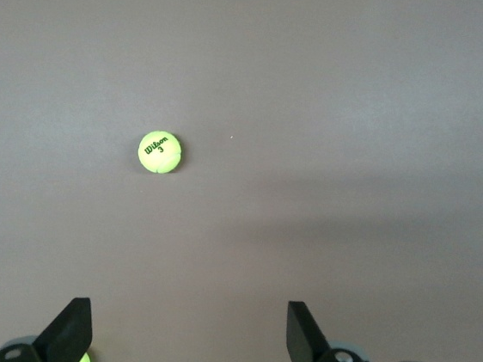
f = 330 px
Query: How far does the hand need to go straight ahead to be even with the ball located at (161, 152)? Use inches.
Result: 14.3
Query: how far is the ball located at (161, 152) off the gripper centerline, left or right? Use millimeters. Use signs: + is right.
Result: -67
